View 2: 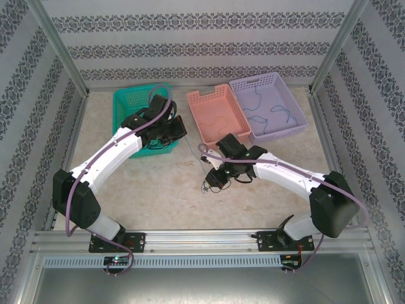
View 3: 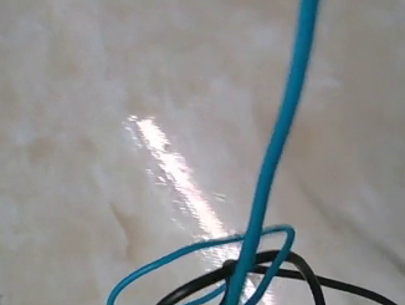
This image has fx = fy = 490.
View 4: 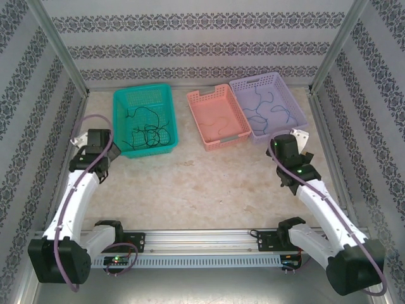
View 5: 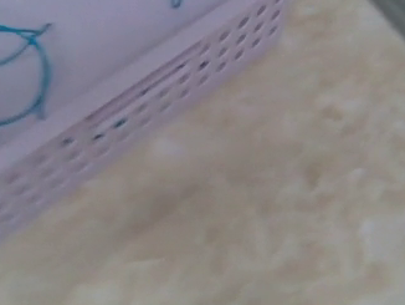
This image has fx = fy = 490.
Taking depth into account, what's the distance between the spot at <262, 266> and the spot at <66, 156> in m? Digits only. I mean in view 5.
0.119
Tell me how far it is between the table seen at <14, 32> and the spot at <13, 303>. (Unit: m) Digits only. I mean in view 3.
0.132
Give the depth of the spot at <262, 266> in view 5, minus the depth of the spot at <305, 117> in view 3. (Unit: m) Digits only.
0.083
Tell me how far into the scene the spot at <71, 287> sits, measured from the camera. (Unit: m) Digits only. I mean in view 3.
0.226
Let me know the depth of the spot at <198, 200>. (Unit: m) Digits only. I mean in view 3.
0.200
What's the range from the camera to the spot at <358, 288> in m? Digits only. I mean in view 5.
0.258
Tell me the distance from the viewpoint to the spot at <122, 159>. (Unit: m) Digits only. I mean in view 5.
0.299
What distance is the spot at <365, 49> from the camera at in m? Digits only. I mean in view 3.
0.173
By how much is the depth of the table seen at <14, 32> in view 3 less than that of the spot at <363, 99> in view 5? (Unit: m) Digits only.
0.070
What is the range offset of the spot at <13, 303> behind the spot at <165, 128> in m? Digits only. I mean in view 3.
0.033
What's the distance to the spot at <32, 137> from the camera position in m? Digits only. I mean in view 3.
0.239
